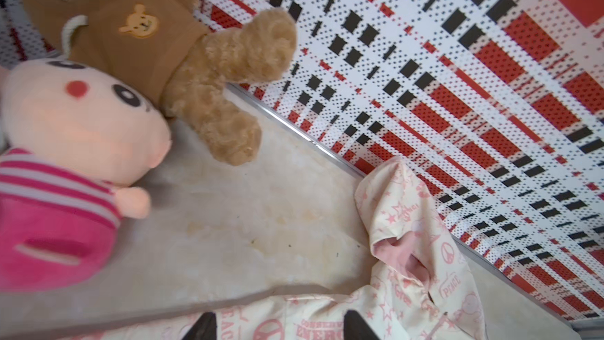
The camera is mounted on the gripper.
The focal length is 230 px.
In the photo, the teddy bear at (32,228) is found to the left of the gripper.
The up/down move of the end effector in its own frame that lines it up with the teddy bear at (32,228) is 0.2 inches up.
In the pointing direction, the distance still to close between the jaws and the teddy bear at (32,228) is 2.2 inches.
